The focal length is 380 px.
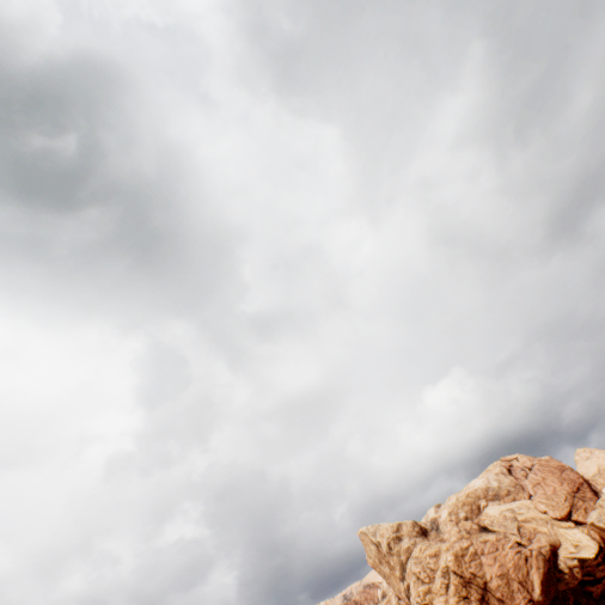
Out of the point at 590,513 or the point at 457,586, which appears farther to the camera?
the point at 590,513

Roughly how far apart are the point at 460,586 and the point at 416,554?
9164 millimetres

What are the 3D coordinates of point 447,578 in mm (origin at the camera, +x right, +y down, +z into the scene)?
(25049, 46196, 59493)

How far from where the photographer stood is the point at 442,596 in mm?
57820

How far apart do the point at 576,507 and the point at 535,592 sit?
62.4ft

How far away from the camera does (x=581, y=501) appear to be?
214 feet

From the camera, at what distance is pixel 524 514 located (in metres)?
67.0

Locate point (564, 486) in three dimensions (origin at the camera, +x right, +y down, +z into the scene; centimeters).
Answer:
(5136, 3539, 6794)

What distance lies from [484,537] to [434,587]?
12201mm

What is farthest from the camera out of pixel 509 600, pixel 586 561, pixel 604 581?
pixel 604 581

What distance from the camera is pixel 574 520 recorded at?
208 feet

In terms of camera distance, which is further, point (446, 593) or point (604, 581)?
point (604, 581)

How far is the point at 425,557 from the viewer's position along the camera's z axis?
6362 centimetres

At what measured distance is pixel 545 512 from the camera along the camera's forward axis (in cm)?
6609

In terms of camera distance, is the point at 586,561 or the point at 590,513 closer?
the point at 586,561

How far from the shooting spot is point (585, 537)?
60926 mm

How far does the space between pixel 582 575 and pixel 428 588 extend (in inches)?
1094

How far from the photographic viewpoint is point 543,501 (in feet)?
222

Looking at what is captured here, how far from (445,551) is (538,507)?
21159 mm

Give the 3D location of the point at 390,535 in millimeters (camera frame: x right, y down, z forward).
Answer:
(18187, 45843, 71262)

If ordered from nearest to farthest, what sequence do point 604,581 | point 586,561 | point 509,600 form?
point 509,600, point 586,561, point 604,581

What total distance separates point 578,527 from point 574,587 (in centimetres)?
971

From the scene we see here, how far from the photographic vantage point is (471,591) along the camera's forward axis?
56405 mm
